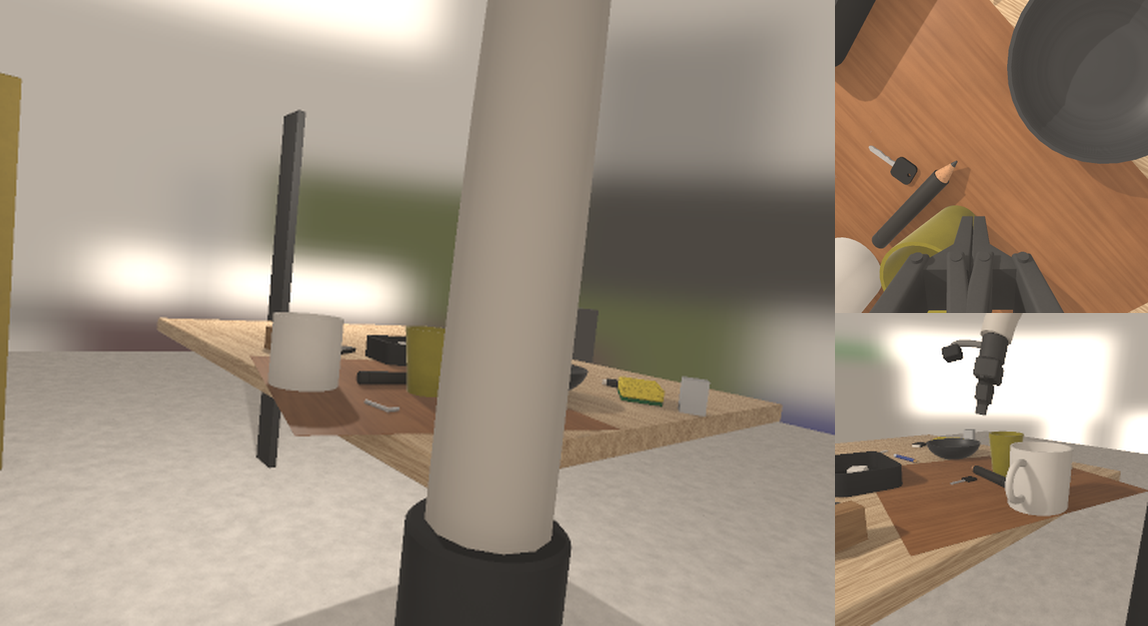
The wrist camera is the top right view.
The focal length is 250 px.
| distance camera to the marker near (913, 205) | 9.8 inches |
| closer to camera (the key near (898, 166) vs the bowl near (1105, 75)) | the bowl |
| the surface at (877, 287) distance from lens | 11.6 inches |
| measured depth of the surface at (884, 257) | 7.3 inches |
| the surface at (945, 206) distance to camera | 10.4 inches |
